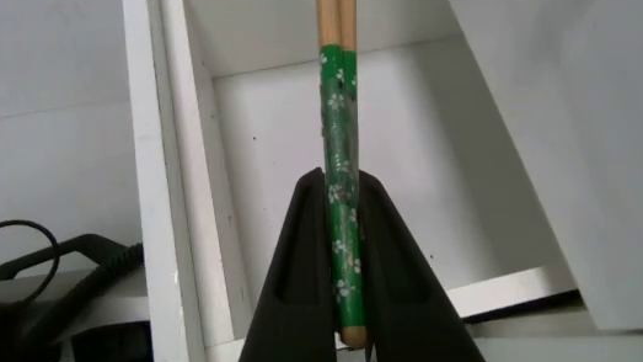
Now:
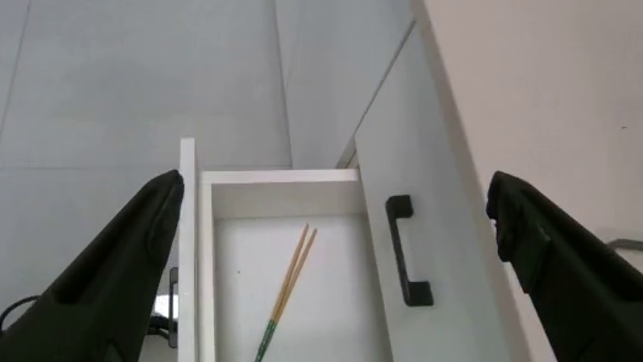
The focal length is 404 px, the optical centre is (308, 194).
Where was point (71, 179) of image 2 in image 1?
[64, 117]
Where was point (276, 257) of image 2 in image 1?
[303, 113]
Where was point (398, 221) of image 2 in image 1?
out of view
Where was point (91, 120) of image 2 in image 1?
[76, 51]
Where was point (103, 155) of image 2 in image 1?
[95, 86]
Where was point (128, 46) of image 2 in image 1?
out of view
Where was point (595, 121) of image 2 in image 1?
out of view
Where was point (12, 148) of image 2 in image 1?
out of view
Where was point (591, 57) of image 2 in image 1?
out of view
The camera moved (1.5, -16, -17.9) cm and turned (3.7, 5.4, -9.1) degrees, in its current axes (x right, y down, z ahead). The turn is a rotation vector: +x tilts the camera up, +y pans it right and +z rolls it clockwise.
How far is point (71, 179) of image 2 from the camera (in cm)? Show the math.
In image 1: (64, 117)
Lens distortion: small
With the camera's turn undone = (64, 117) rotated by (-3.7, -5.4, 9.1) degrees = (27, 97)
Disparity in y = 97 - 179 = -82 px
Pixels from centre = 97 - 194 = -97 px
Depth = (focal length * move down - pixels from centre * move ahead) / disparity = (404 * (-16) - (-97) * (-17.9)) / (-82) = (-6464 - 1736.3) / (-82) = -8200.3 / (-82) = 100.0 cm
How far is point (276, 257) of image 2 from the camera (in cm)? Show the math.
In image 1: (303, 113)
Lens distortion: small
With the camera's turn undone = (303, 113) rotated by (-3.7, -5.4, 9.1) degrees = (276, 137)
Disparity in y = 137 - 257 = -120 px
Pixels from centre = 137 - 194 = -57 px
Depth = (focal length * move down - pixels from centre * move ahead) / disparity = (404 * (-16) - (-57) * (-17.9)) / (-120) = (-6464 - 1020.3) / (-120) = -7484.3 / (-120) = 62.4 cm
